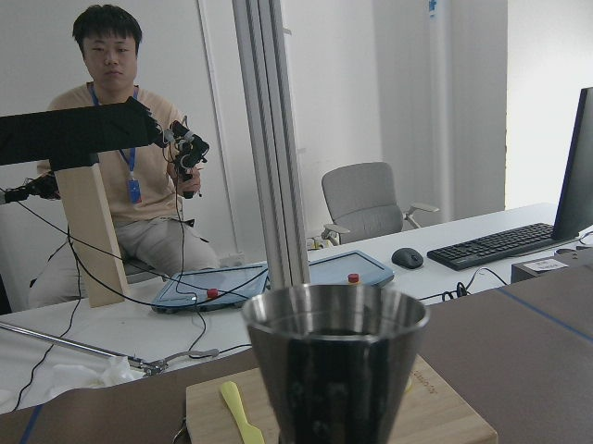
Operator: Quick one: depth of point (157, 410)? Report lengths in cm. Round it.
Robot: 59 cm
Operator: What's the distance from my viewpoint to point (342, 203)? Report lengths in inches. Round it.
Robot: 90 in
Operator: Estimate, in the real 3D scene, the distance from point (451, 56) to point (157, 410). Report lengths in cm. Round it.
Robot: 242 cm
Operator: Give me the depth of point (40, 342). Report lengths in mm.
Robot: 1057 mm
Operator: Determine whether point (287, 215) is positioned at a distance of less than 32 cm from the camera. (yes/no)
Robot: no
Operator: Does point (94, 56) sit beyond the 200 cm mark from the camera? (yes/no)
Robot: no
